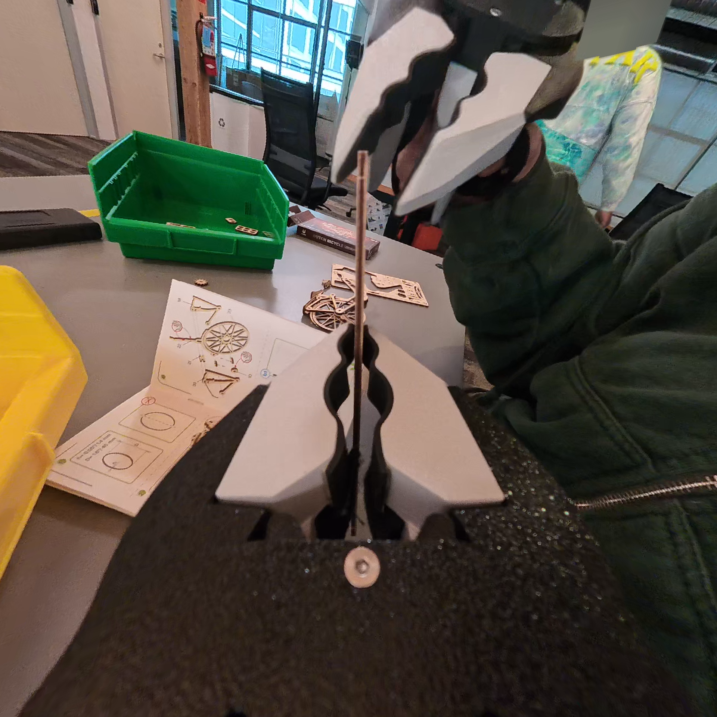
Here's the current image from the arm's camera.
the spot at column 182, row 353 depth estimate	23.5 cm
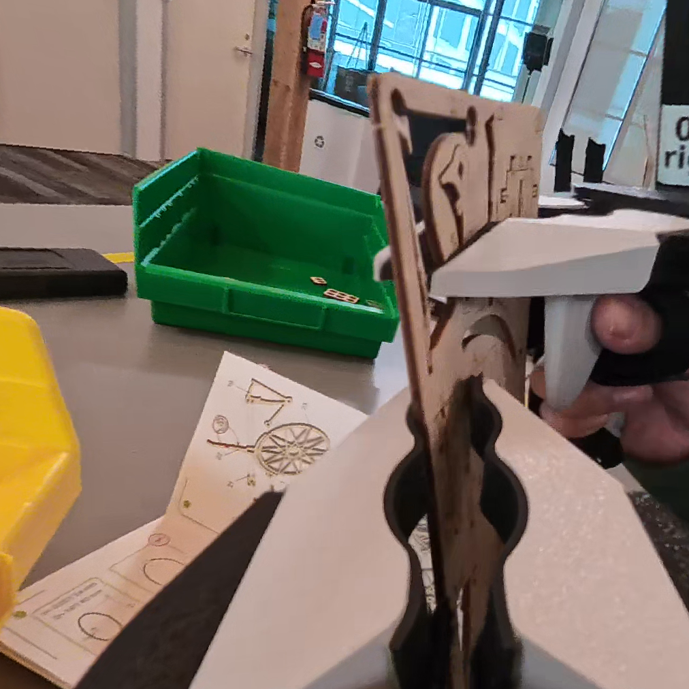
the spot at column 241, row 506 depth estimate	27.0 cm
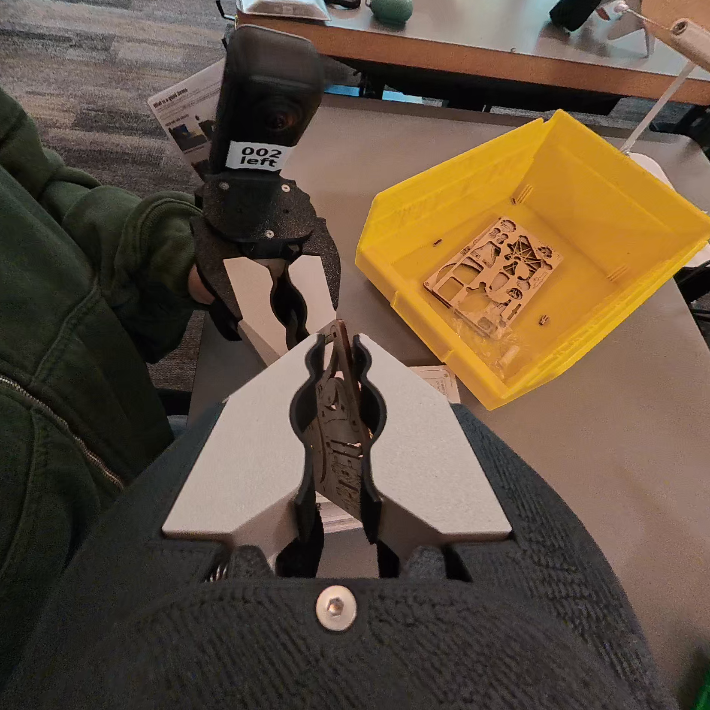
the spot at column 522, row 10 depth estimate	59.0 cm
